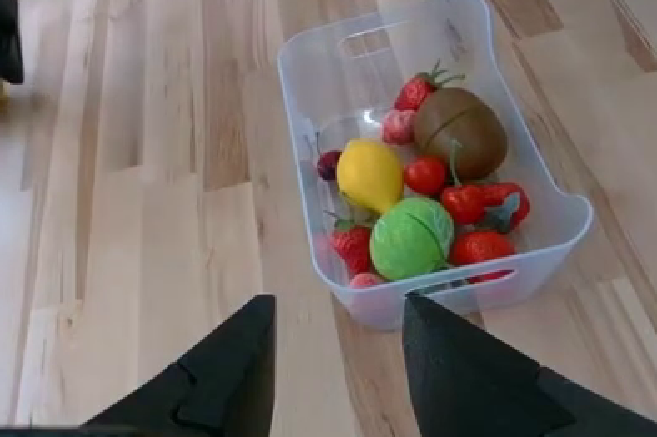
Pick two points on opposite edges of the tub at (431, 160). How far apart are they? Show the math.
Actual size ≈ 20.1 cm
Edge pixels: (388, 9), (473, 311)
Size in the image = sqrt((473 - 388)^2 + (311 - 9)^2) = 314 px
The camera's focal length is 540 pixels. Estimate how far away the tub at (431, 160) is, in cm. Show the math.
Distance from the camera = focal length * actual size / size in the image = 540 * 20.1 / 314 = 34.6 cm
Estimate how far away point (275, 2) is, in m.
0.51
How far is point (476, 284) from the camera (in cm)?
28.7
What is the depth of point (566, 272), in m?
0.32
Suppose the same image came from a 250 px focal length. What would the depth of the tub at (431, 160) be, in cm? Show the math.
Distance from the camera = focal length * actual size / size in the image = 250 * 20.1 / 314 = 16.0 cm
